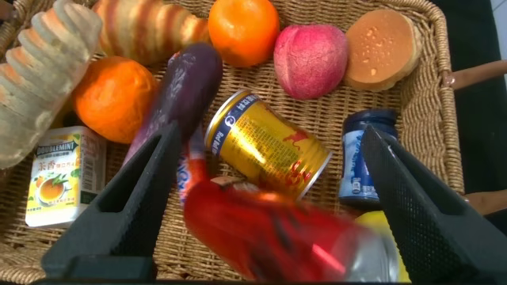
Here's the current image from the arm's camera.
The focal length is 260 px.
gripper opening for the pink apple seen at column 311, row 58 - 0.066 meters
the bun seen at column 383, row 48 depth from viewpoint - 0.241 meters
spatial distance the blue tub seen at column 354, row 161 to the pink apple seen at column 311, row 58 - 0.096 meters
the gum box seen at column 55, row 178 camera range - 0.203 meters
